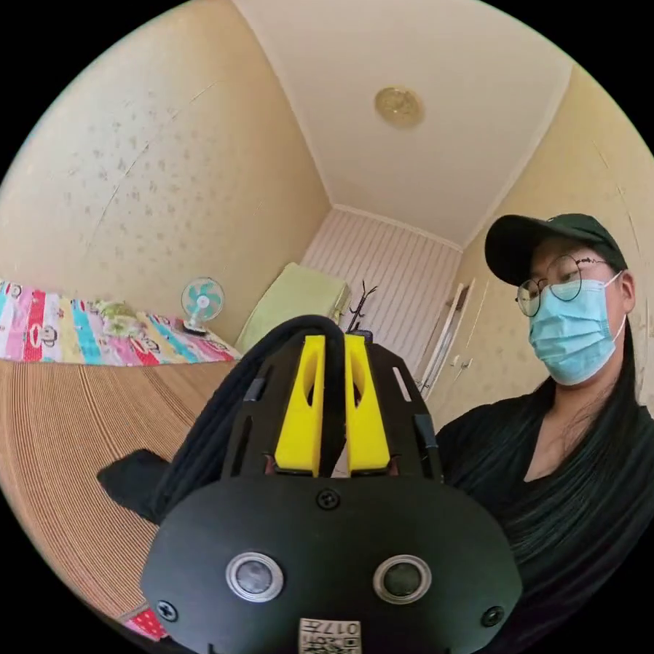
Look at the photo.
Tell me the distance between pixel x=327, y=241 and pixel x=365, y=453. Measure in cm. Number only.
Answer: 292.5
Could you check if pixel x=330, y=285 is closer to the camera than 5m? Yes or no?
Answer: Yes.
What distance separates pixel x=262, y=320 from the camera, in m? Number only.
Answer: 2.259
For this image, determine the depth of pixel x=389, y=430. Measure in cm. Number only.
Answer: 6.8
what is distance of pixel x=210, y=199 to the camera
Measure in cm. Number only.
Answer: 123.1
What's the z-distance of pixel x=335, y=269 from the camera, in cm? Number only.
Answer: 262.5
